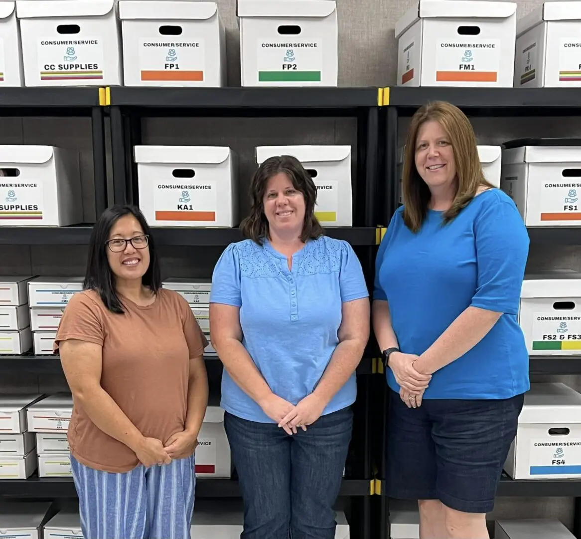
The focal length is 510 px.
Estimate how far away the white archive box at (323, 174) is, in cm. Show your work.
Endpoints: (256, 162), (350, 162)
Real span ≈ 31.9 cm
Span in the image = 350 - 256 = 94 px
Distance from the camera = focal length × real span / span in the image = 510 × 31.9 / 94 = 173.1 cm
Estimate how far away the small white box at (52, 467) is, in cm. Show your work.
Endpoints: (37, 465), (71, 465)
Real span ≈ 12.1 cm
Span in the image = 71 - 37 = 34 px
Distance from the camera = focal length × real span / span in the image = 510 × 12.1 / 34 = 181.5 cm
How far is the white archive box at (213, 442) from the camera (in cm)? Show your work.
Endpoints: (213, 406), (213, 477)
Real span ≈ 25.8 cm
Span in the image = 477 - 406 = 71 px
Distance from the camera = focal length × real span / span in the image = 510 × 25.8 / 71 = 185.3 cm
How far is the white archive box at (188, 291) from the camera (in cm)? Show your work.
Endpoints: (162, 286), (210, 287)
Real span ≈ 17.0 cm
Span in the image = √((210 - 162)² + (287 - 286)²) = 48 px
Distance from the camera = focal length × real span / span in the image = 510 × 17.0 / 48 = 180.6 cm
